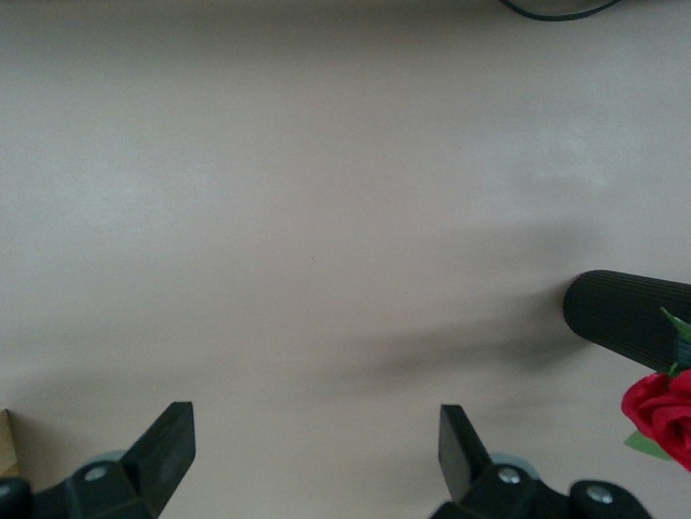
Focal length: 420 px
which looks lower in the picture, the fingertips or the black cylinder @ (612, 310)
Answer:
In the picture, the fingertips appear lower than the black cylinder @ (612, 310).
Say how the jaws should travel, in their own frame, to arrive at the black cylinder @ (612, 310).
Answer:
It's 30.9 centimetres right, 3.0 centimetres down and 29.4 centimetres forward in the gripper's frame.
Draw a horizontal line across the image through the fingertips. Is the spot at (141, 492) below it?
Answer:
Yes.
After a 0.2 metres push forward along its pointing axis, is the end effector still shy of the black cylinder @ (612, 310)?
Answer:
Yes.
